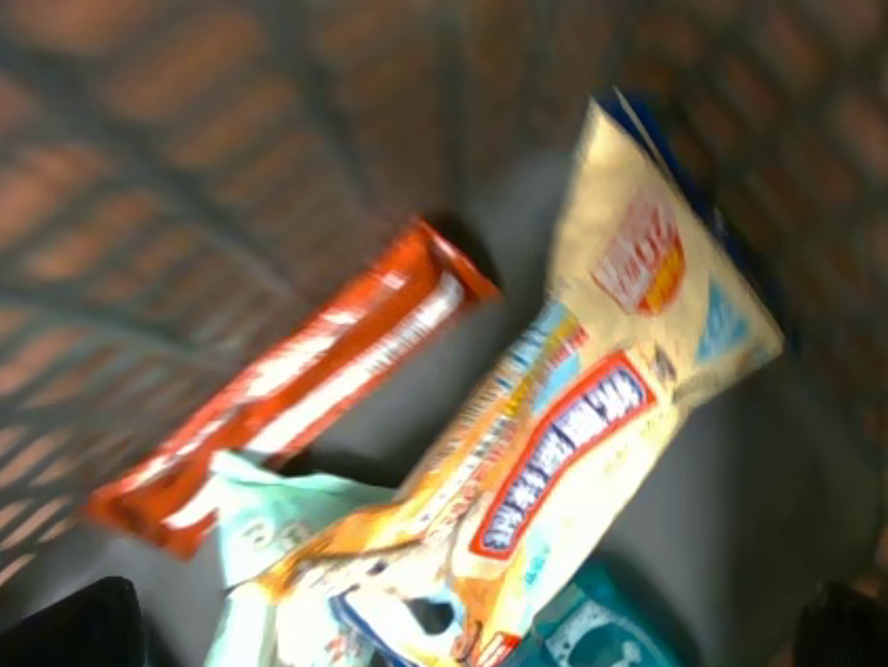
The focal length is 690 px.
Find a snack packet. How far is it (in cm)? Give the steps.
Location: (287, 396)
Opposite edges: (132, 534), (460, 251)
Size in pixels = sqrt((460 - 132)^2 + (534 - 251)^2) = 433 px
Physical size ≈ 17.0 cm
Depth = focal length * physical size / size in pixels = 690 * 17.0 / 433 = 27.1 cm
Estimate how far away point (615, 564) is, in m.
0.29
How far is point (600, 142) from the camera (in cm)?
21.6
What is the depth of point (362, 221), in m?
0.22
